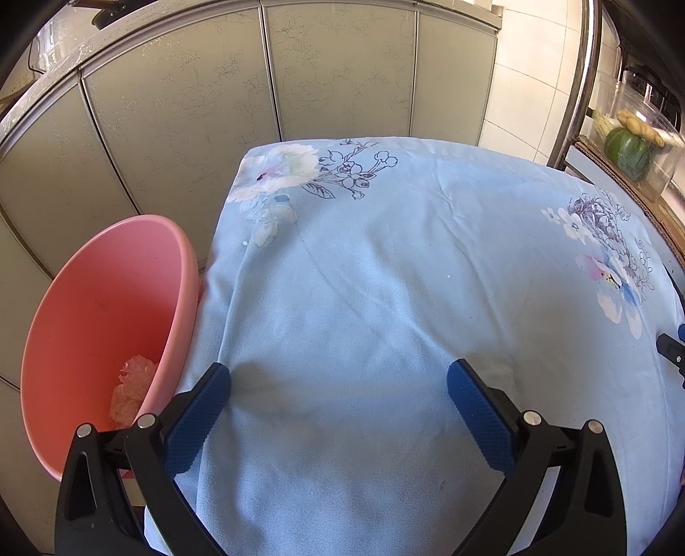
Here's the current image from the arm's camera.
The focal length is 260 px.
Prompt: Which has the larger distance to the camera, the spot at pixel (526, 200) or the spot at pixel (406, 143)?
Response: It's the spot at pixel (406, 143).

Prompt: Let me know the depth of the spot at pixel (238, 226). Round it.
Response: The depth is 0.16 m.

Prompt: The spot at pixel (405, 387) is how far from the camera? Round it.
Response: Maybe 0.11 m.

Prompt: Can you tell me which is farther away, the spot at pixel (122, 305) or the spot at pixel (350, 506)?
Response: The spot at pixel (122, 305) is deeper.

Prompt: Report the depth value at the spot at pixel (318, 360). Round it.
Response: Depth: 0.12 m.

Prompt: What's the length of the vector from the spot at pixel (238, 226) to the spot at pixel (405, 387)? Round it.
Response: That's roughly 0.14 m.

